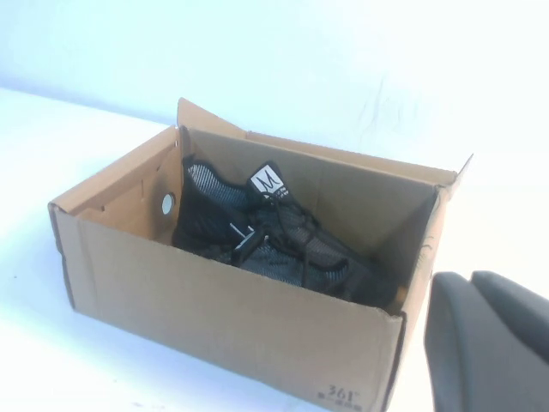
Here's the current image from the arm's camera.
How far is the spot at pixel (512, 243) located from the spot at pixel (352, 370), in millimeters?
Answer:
Best guess: 367 mm.
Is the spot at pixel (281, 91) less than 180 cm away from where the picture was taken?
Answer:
Yes.
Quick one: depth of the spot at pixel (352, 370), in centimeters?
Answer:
Close to 40.1 cm.
